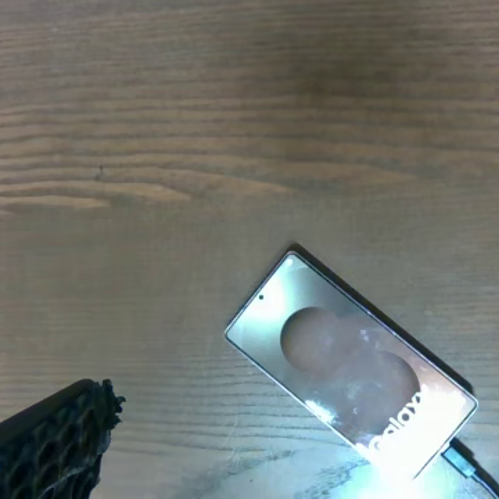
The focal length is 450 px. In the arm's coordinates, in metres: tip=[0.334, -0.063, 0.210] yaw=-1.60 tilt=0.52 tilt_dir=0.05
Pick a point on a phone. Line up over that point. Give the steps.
Phone: pixel (320, 341)
Going straight down, the gripper lands at: (328, 321)
Offset right in the picture ≈ -0.005 m
Offset up in the picture ≈ -0.014 m
Picture right, in the arm's axes = (cos(yaw), sin(yaw)) = (cos(-1.60), sin(-1.60)) = (-0.029, -1.000)
Picture up, in the arm's axes = (-sin(yaw), cos(yaw)) = (1.000, -0.029)
Move = offset right × picture right + offset up × picture up = -0.005 × (-0.029, -1.000) + (-0.014) × (1.000, -0.029) = (-0.014, 0.005) m
New position = tip + move = (0.334, -0.063) + (-0.014, 0.005) = (0.320, -0.058) m
Distance to move = √((-0.014)² + 0.005²) = 0.015 m
Lined up to begin with (within 0.02 m)? 0.015 < 0.02, so yes
